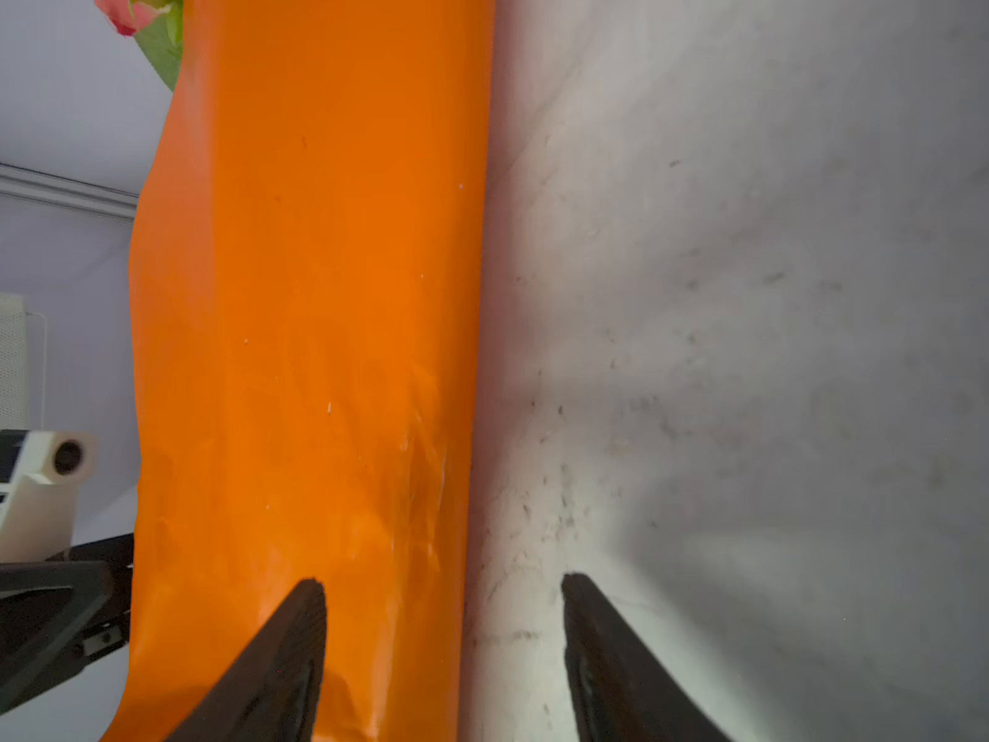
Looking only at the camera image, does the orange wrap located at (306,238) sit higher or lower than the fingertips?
higher
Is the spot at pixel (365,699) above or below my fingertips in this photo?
below
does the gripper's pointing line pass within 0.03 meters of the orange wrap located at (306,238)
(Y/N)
N
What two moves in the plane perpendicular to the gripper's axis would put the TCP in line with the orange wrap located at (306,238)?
left 0.041 meters and up 0.059 meters
